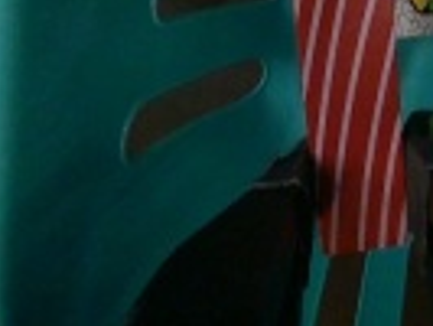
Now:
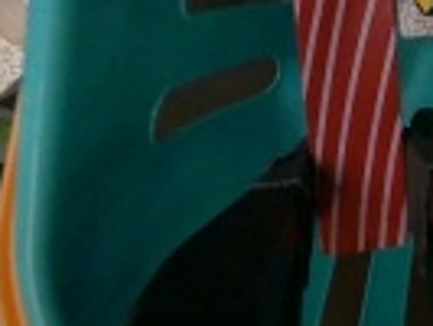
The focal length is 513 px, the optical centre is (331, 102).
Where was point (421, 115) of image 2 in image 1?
[417, 117]
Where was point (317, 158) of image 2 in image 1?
on the gripper
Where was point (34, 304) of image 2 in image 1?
out of view
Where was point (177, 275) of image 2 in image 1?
on the gripper
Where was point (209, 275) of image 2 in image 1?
on the gripper
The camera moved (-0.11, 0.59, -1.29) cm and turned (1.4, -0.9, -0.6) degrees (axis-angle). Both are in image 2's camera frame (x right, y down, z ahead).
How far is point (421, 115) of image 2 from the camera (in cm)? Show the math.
Same point in image 1: (417, 117)
Lens distortion: small
Corrected for the turn = (417, 117) rotated by (-1.4, 0.9, 0.6) degrees = (425, 131)
Parallax in y = 131 - 115 = 16 px
Pixels from centre = 131 - 102 = 29 px
Depth = (focal length · move down - pixels from centre · move ahead) / parallax = (513 · 0.59 - 29 · (-1.29)) / 16 = (302.67 - (-37.41)) / 16 = 340.08 / 16 = 21.3 cm
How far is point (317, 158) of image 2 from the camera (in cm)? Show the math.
Same point in image 1: it moves with the camera, so can't triangulate
Depth by eye ≈ 13.2 cm
